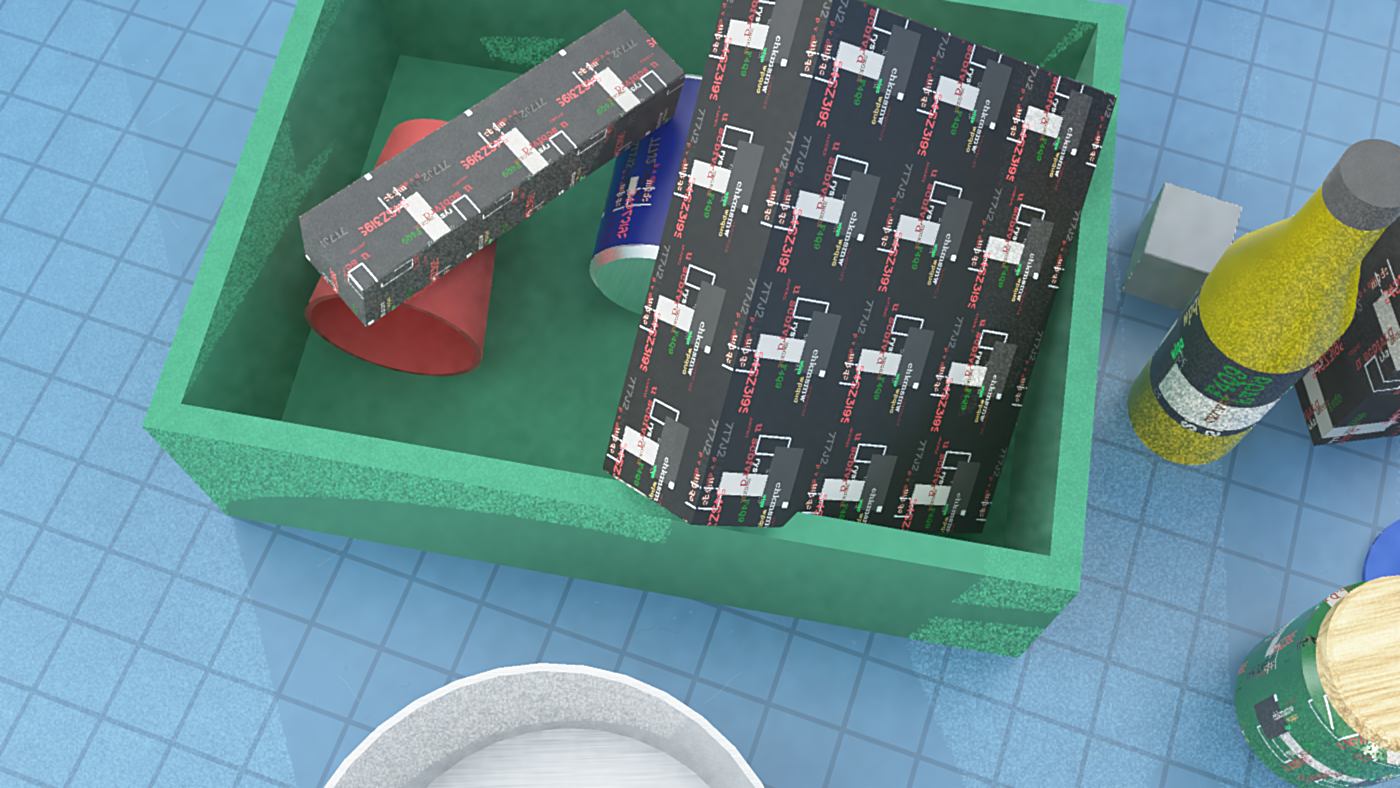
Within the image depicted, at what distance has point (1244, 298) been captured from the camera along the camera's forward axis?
1.975 ft

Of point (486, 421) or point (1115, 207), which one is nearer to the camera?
point (486, 421)

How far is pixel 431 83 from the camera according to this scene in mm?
820

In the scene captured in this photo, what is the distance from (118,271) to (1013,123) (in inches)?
19.00

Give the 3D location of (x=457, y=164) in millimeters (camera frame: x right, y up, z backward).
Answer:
(-110, 104, -648)

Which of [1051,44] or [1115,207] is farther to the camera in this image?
[1115,207]

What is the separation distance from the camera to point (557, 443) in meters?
0.732

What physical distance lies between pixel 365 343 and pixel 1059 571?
37.1 centimetres

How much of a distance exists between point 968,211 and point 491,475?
0.230 m

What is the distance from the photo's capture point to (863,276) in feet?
1.890

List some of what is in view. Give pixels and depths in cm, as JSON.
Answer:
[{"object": "block", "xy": [1179, 245], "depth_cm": 73.3}]

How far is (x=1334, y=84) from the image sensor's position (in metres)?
0.825

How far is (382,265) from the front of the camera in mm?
623

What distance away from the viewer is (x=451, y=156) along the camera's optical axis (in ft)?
2.128

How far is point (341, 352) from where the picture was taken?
75.2 centimetres

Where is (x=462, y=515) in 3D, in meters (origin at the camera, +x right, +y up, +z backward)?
(-0.107, -0.055, -0.643)

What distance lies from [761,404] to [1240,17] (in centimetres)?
46.6

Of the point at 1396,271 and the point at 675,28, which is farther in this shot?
the point at 675,28
